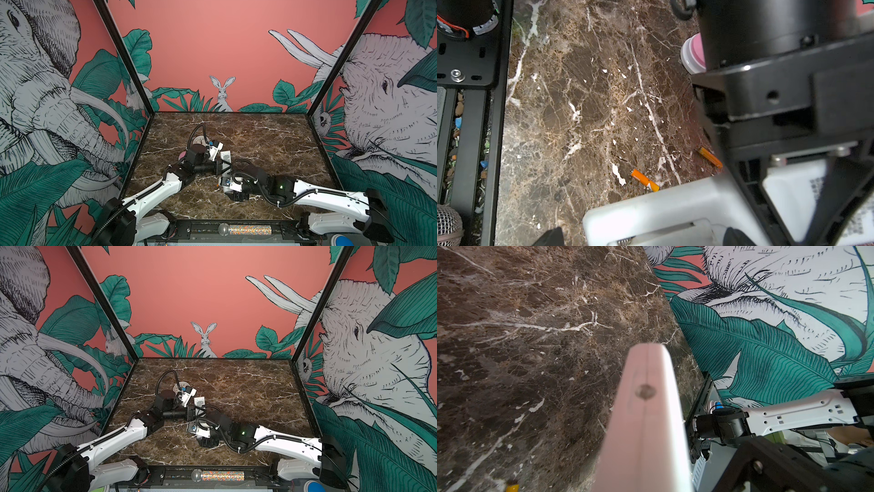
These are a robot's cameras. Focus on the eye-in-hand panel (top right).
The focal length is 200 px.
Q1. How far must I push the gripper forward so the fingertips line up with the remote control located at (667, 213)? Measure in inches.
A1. 0.7 inches.

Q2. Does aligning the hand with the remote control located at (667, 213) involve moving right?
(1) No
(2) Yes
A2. 2

